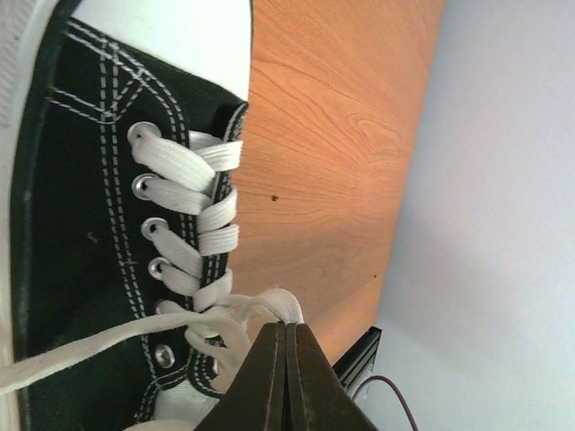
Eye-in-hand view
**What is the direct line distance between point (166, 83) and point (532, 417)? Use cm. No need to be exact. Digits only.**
77

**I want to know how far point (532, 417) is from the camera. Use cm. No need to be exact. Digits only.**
59

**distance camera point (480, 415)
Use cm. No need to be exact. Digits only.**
63

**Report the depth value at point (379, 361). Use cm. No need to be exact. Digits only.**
73

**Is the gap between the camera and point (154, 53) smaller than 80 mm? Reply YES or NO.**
NO.

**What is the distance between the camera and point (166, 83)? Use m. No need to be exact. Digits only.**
0.11

